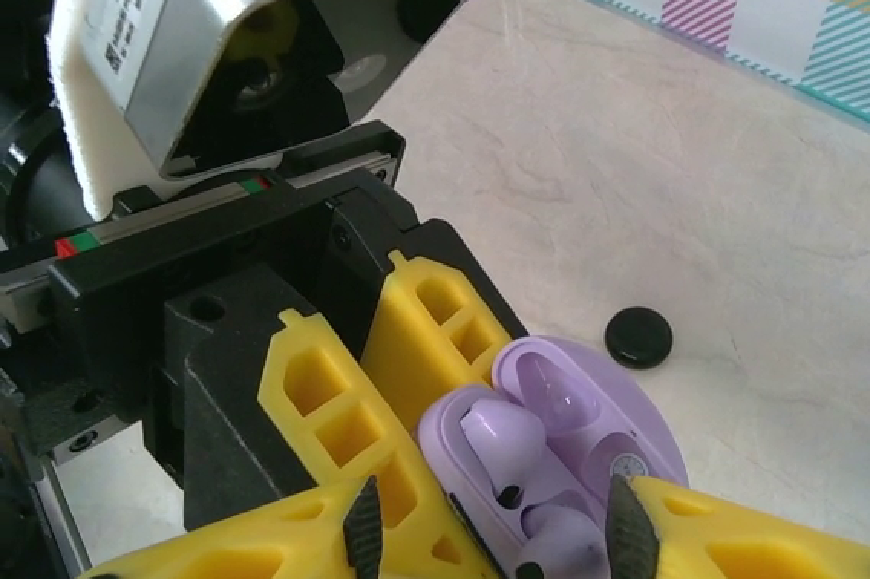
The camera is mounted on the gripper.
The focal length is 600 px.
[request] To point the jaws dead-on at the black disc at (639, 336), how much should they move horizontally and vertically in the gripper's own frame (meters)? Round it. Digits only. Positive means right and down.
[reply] [0.11, 0.16]
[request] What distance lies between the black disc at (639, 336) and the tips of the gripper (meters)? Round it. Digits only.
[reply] 0.37
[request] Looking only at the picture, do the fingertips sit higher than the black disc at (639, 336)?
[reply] no
